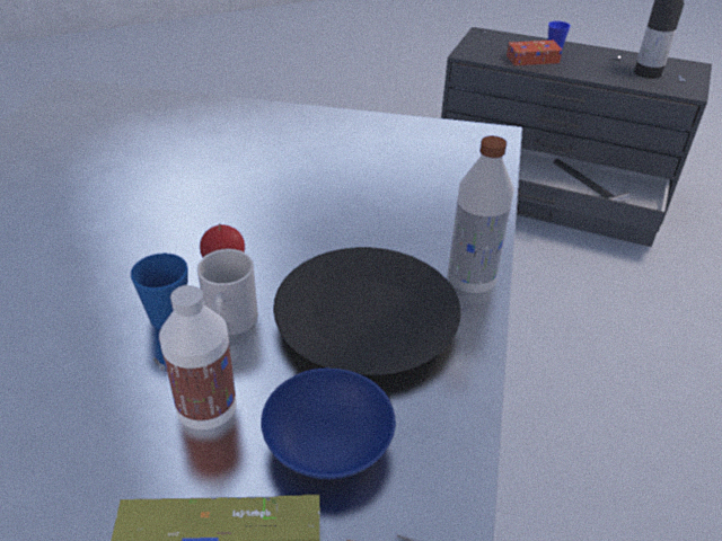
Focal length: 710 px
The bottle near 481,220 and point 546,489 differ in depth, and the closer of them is the bottle near 481,220.
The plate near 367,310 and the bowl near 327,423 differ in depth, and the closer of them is the bowl.
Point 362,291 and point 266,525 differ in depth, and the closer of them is point 266,525.
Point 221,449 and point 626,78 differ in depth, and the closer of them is point 221,449.
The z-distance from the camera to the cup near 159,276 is 87.2 cm.
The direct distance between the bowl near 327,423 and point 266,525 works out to 15.3 cm.
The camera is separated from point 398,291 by 92.4 cm.
